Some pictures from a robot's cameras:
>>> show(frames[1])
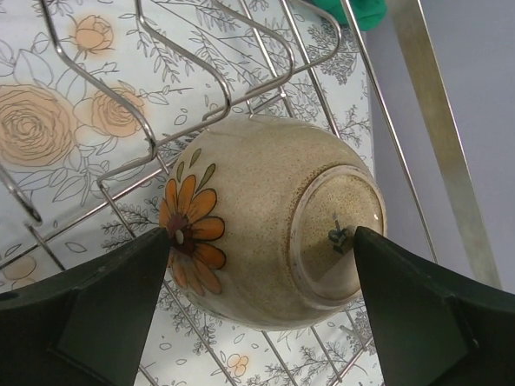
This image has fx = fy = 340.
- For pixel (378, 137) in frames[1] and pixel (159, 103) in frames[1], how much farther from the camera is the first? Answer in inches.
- With pixel (159, 103) in frames[1] set to zero depth, pixel (378, 137) in frames[1] sits at 4.2 in.
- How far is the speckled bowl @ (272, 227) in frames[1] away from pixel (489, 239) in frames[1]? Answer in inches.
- The 3D distance between the speckled bowl @ (272, 227) in frames[1] and pixel (489, 239) in frames[1] comes to 8.9 in.
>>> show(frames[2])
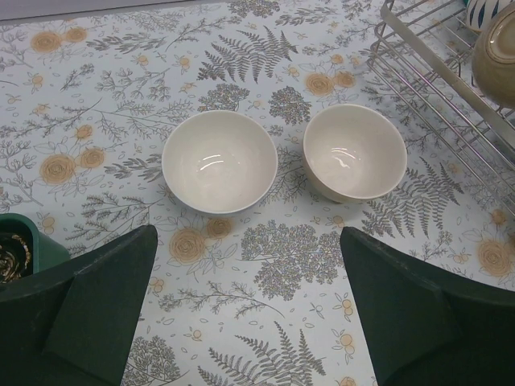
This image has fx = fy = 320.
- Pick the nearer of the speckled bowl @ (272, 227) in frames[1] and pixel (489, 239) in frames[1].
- Comparing the speckled bowl @ (272, 227) in frames[1] with pixel (489, 239) in frames[1], the nearer to the camera is the speckled bowl @ (272, 227) in frames[1].
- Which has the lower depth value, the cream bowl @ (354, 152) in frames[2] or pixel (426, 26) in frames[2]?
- Comparing how far the cream bowl @ (354, 152) in frames[2] and pixel (426, 26) in frames[2] are from the camera, the nearer is the cream bowl @ (354, 152) in frames[2].
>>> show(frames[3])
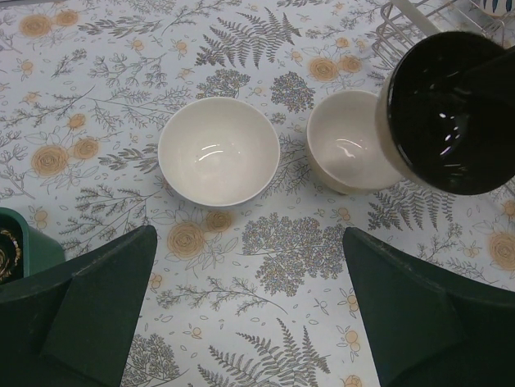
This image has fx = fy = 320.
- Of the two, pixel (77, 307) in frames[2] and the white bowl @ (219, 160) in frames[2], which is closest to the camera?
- Between pixel (77, 307) in frames[2] and the white bowl @ (219, 160) in frames[2], the lens is nearest to pixel (77, 307) in frames[2].
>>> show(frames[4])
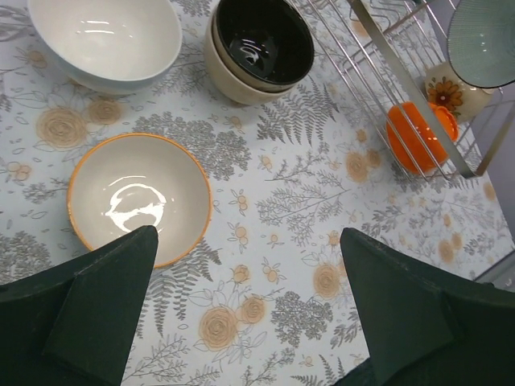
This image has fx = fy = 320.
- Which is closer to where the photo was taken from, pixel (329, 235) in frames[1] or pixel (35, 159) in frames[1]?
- Depth-wise, of pixel (329, 235) in frames[1] and pixel (35, 159) in frames[1], the nearer is pixel (329, 235) in frames[1].
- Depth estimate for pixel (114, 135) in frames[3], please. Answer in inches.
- The picture puts pixel (114, 135) in frames[3] at a depth of 14.8 in.
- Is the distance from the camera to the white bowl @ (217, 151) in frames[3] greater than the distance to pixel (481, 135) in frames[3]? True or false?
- True.
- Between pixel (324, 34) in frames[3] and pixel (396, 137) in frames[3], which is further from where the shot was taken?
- For pixel (396, 137) in frames[3] versus pixel (324, 34) in frames[3], the deeper object is pixel (324, 34) in frames[3].
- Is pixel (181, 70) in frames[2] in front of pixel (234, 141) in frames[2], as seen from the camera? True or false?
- False.
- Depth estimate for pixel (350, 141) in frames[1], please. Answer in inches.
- The z-distance from the camera to pixel (350, 141) in frames[1] is 10.9 in.
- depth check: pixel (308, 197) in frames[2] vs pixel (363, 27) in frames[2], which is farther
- Between pixel (363, 27) in frames[2] and pixel (308, 197) in frames[2], the one that lies farther from the camera is pixel (363, 27) in frames[2].
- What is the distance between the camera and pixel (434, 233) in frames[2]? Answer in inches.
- Relative to the camera, pixel (434, 233) in frames[2] sits at a depth of 15.0 in.
